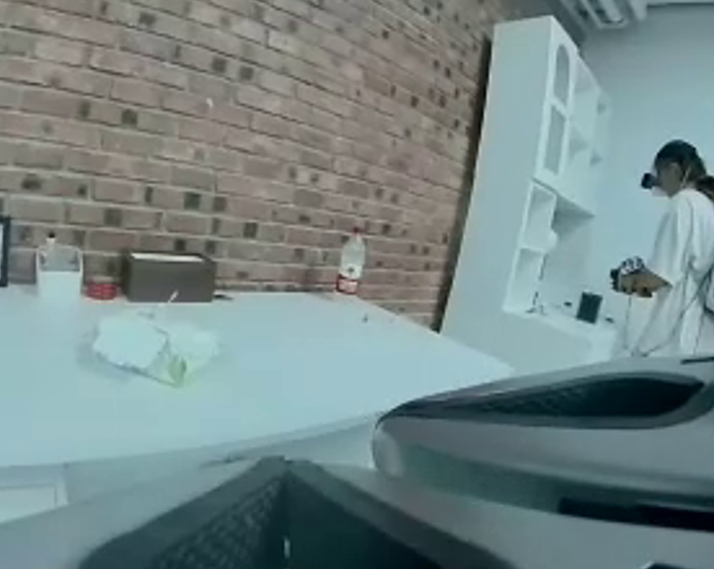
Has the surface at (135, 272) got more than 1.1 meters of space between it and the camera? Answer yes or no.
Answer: No
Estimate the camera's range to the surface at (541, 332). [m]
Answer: 1.353 meters
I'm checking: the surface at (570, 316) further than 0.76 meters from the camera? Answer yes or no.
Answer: Yes
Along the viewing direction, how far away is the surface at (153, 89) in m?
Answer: 0.746 meters
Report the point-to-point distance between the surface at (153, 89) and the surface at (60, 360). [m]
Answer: 0.641 meters
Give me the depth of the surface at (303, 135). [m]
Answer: 1.048 meters
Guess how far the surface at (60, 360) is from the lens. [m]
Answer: 0.439 meters
